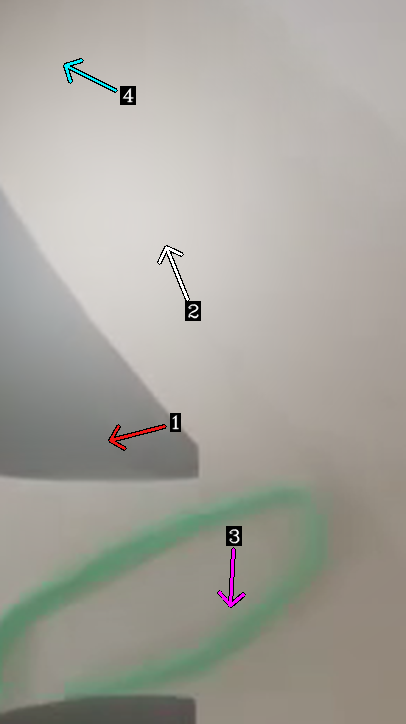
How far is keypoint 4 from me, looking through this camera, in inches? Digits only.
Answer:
7.5
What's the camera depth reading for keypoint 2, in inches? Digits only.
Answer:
6.7
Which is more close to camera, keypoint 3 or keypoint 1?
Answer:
keypoint 1
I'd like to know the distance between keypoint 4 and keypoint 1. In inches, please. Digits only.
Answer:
5.0
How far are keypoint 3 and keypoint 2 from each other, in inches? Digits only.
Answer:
2.6
